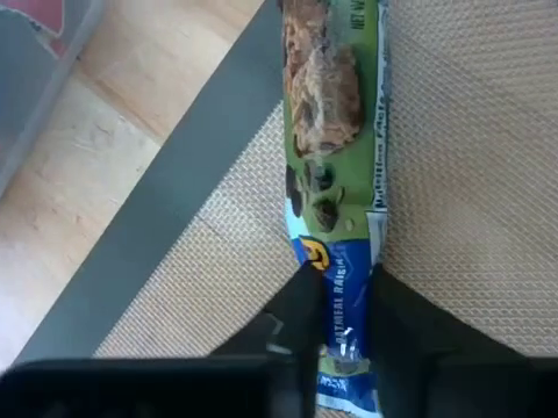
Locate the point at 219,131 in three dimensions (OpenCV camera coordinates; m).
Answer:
(-0.020, -0.026, 0.131)

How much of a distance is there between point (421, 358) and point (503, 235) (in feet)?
0.214

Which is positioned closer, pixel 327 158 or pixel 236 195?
pixel 327 158

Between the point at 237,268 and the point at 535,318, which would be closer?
the point at 535,318

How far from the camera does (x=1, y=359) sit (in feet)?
0.522

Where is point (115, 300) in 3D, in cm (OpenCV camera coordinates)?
(-6.0, 3.4, 14.3)

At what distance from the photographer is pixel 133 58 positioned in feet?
0.462

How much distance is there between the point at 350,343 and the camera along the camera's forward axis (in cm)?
8.9

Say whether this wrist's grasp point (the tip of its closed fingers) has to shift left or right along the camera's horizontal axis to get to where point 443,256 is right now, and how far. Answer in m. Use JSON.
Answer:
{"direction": "right", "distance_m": 0.031}

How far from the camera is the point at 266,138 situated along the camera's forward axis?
0.414ft

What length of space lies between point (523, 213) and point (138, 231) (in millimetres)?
127

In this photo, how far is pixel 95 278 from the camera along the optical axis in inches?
5.74

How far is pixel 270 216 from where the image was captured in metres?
0.126

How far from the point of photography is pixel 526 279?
10.3 centimetres

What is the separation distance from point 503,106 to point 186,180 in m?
0.104

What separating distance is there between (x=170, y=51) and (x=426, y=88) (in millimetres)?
89

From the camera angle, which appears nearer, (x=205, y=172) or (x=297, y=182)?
(x=297, y=182)

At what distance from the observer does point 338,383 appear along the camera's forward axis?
92 millimetres

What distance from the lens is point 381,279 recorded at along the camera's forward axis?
90mm

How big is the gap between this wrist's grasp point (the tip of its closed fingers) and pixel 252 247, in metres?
0.034

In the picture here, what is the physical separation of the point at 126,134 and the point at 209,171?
0.119ft

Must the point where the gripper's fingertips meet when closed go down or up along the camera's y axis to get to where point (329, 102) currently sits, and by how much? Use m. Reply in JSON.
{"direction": "up", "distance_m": 0.046}

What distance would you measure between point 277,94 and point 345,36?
0.123 feet

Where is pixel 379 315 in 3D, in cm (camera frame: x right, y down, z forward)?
(2.2, 2.3, 8.1)

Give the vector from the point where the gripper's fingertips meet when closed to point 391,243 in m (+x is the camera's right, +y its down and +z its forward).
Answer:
(0.017, -0.009, 0.006)
